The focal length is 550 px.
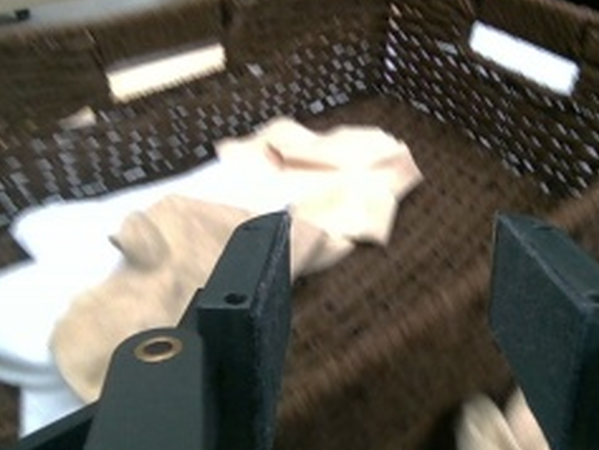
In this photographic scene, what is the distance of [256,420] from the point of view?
0.256 feet

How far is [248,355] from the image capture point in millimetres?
75

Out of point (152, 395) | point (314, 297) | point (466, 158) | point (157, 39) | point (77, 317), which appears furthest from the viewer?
point (466, 158)

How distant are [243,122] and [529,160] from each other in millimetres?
204

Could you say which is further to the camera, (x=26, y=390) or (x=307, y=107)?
(x=307, y=107)

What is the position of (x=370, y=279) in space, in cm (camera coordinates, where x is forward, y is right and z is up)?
(31.0, 4.1, -3.1)

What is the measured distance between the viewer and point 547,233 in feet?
0.302

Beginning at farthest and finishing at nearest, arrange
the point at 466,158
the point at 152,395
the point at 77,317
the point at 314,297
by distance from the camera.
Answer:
the point at 466,158 > the point at 314,297 > the point at 77,317 > the point at 152,395

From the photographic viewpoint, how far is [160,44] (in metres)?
0.334

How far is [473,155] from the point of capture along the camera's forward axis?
15.67 inches

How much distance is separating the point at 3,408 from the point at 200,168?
185 mm

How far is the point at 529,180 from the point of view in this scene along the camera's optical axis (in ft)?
1.231

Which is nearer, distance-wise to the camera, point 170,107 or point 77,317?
point 77,317

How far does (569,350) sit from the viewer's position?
0.241 feet

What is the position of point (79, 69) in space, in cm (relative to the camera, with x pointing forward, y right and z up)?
(31.4, -12.2, 8.7)

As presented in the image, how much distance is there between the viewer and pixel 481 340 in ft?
0.601

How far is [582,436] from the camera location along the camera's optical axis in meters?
0.075

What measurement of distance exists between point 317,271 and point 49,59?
0.608 feet

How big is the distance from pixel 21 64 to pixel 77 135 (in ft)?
0.162

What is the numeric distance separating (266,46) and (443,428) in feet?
0.896

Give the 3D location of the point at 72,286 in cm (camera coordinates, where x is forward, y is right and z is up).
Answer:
(27.8, -11.2, -3.1)

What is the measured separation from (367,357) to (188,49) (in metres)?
0.277

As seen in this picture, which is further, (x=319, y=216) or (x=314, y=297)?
(x=319, y=216)
